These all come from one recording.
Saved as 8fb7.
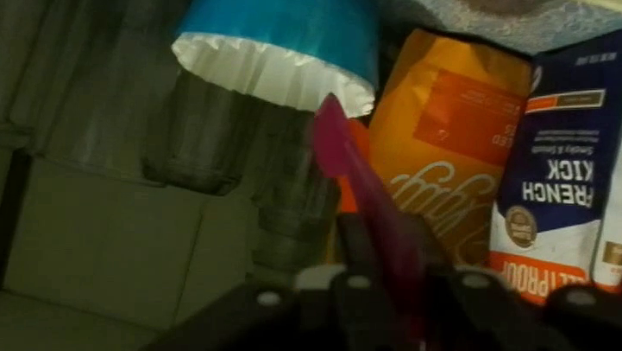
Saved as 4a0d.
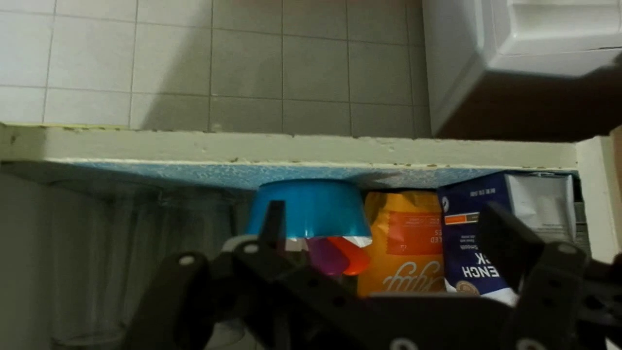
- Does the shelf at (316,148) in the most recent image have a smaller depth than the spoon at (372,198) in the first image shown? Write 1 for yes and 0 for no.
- 0
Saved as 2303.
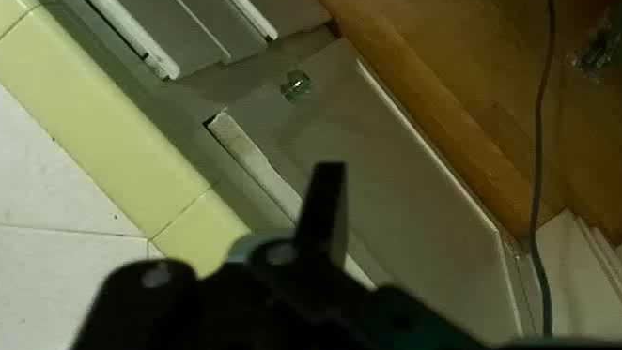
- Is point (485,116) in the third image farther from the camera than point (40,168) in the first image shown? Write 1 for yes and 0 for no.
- 1
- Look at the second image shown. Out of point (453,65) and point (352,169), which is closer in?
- point (352,169)
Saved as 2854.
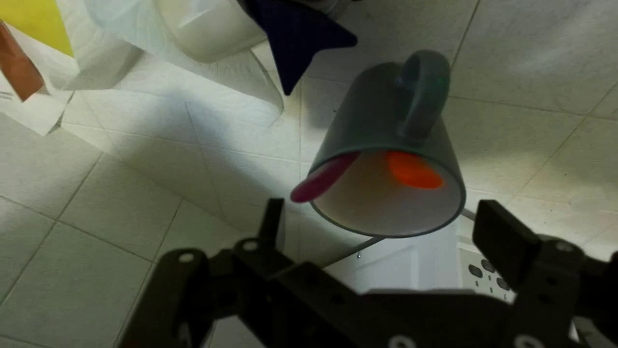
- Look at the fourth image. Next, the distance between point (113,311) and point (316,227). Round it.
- 0.25 metres
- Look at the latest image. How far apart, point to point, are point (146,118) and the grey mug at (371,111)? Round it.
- 0.25 metres
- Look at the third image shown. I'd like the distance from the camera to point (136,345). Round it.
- 0.10 metres
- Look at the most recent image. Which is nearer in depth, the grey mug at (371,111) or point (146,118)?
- the grey mug at (371,111)
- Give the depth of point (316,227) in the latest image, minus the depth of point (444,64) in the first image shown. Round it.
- 0.10 metres
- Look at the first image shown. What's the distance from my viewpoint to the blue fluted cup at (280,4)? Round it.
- 0.31 metres
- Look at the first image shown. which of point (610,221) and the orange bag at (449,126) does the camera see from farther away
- the orange bag at (449,126)
